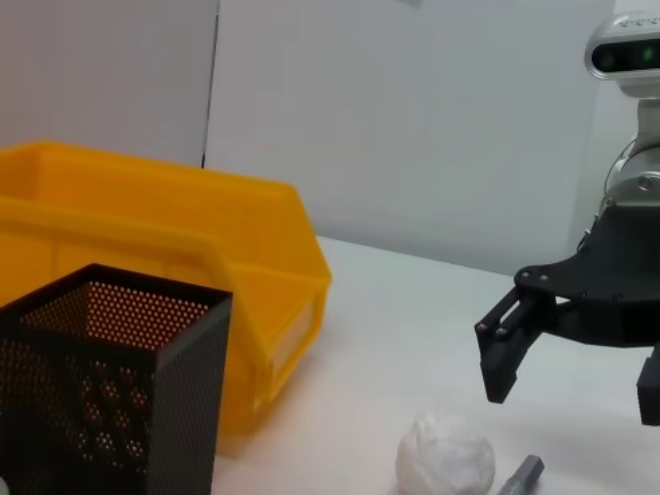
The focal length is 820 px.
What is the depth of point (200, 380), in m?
0.354
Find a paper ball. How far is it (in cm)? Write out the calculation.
Position in the image: (447, 456)
Edge pixels: (397, 454), (494, 454)
Size in the image = 494 − 397 = 97 px
True size ≈ 5.0 cm
Depth = focal length × true size / size in the image = 820 × 5.0 / 97 = 42.3 cm
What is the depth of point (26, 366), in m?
0.318
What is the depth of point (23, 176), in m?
0.540
